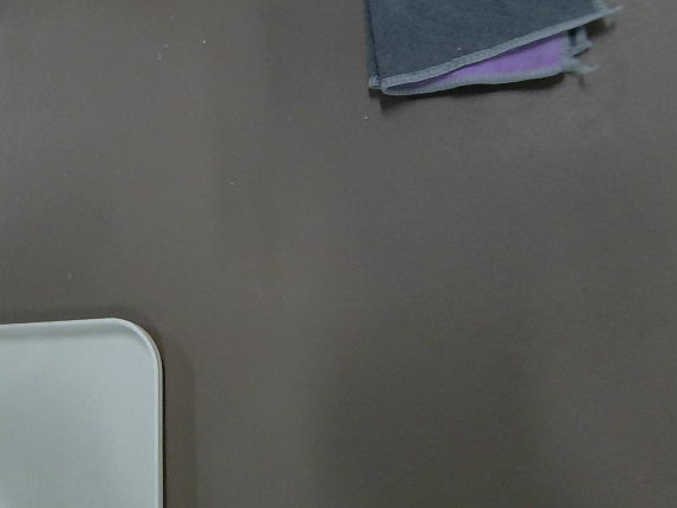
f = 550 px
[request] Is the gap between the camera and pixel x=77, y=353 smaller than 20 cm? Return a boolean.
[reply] False
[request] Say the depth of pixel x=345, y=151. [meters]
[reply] 0.332 m.
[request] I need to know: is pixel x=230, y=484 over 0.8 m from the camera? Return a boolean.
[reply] False
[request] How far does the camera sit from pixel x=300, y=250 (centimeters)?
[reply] 33.3 cm.
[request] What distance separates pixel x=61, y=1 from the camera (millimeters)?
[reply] 397 mm.
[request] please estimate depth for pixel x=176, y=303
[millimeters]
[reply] 351 mm.
